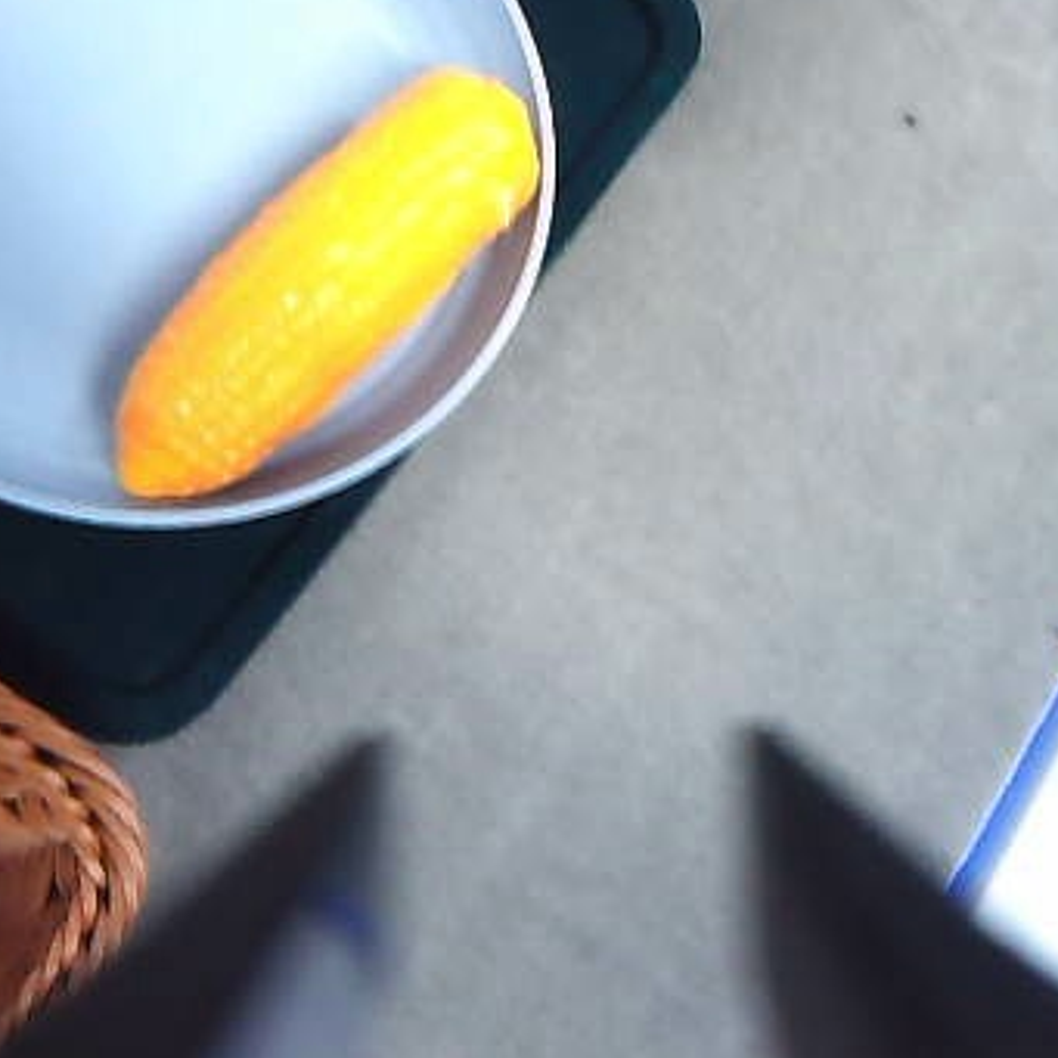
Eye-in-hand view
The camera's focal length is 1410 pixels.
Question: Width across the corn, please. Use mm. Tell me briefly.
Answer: Around 45 millimeters, I'd say.

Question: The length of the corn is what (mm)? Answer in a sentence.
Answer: I'd put the corn at 141 millimeters.

